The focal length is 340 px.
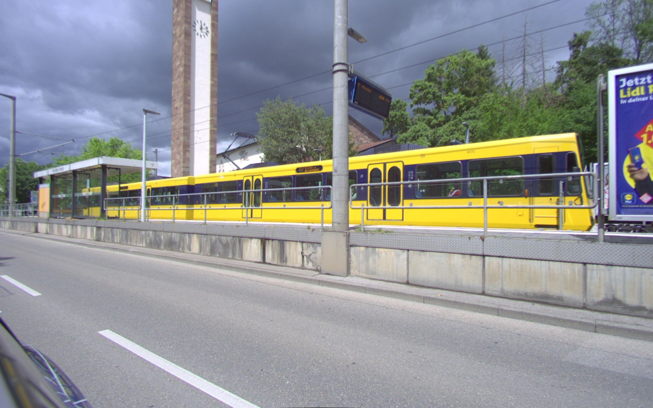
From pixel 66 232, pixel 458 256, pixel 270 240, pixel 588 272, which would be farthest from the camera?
pixel 66 232

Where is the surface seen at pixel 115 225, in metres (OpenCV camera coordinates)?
(-8.06, 0.85, 13.25)

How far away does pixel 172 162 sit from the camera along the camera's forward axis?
43.8m

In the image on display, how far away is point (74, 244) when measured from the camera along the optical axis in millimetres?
14309

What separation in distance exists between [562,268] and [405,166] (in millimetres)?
7645

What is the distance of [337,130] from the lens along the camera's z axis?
6.80 m

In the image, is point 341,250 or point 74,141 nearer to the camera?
point 341,250

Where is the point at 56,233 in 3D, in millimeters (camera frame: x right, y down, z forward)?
(-13871, 1572, 17771)

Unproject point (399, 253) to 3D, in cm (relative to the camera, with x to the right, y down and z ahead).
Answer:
(136, 85, 591)

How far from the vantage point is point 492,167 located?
1241 centimetres

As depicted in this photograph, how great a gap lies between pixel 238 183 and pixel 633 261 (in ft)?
50.8

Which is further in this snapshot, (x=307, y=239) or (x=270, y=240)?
(x=270, y=240)

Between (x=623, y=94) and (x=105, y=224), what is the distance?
15.9 metres

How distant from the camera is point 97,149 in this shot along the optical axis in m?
50.1

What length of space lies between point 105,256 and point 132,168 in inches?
236

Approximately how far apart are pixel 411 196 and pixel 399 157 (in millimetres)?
1403

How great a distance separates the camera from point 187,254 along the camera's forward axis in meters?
9.83

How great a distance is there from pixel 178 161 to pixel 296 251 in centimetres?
3936

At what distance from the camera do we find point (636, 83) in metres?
4.18

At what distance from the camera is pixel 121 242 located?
1281 cm

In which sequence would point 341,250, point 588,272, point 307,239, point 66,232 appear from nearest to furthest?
point 588,272 < point 341,250 < point 307,239 < point 66,232

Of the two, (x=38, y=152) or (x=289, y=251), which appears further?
(x=38, y=152)

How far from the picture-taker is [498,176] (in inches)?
200
